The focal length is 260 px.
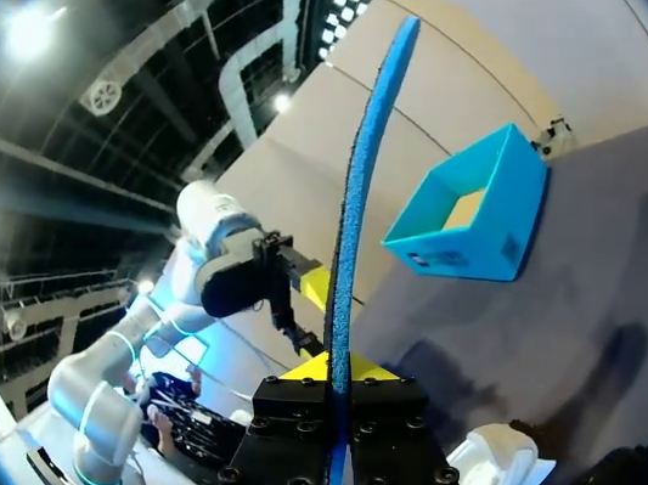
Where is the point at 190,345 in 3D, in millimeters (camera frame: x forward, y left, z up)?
(1522, 957, -707)

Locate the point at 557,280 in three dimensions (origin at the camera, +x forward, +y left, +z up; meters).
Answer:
(0.257, -0.343, -0.049)

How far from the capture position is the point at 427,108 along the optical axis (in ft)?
5.71

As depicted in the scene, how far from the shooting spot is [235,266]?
25.7 centimetres

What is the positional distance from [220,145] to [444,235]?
20.970ft

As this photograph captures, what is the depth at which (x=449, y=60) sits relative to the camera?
145.8 cm

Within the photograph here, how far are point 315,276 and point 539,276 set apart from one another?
358mm

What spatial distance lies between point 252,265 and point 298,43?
6296mm

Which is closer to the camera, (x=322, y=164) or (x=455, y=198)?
(x=455, y=198)

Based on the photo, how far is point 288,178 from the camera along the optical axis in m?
1.94

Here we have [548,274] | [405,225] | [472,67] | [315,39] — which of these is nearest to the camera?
[548,274]

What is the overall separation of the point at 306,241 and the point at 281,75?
5.21 metres

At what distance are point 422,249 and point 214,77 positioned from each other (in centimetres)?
547.7

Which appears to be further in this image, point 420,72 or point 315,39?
point 315,39

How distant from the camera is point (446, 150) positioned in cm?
185.7

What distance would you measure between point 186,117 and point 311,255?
4564mm

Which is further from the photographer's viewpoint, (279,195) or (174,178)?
(174,178)

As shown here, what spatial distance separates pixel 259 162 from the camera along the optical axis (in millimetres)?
1919

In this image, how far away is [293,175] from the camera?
194.5 cm

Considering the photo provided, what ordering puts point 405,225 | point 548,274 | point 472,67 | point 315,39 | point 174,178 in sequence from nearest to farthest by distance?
point 548,274, point 405,225, point 472,67, point 315,39, point 174,178

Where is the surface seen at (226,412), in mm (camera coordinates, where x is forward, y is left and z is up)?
(1516, 761, -1261)

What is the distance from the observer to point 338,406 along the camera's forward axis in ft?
0.26

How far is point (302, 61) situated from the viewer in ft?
16.05
